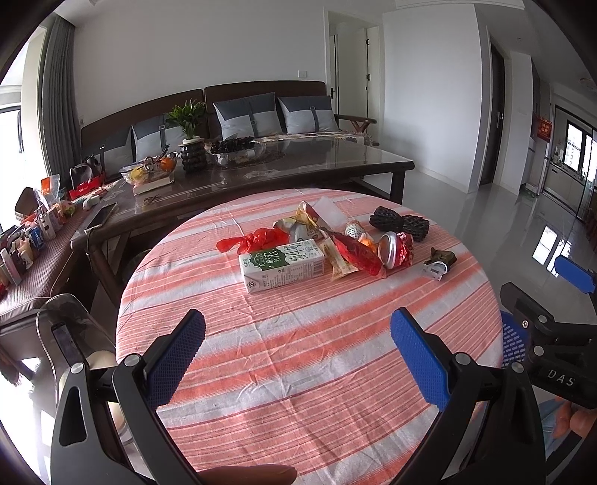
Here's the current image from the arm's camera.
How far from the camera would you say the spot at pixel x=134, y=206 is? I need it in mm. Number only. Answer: 564
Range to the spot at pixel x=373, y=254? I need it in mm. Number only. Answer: 317
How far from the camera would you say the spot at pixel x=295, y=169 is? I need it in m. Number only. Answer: 0.72
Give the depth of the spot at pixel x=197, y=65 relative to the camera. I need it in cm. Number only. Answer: 147
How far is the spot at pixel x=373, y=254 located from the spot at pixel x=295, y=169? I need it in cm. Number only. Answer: 50
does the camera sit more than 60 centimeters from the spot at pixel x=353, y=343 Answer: No
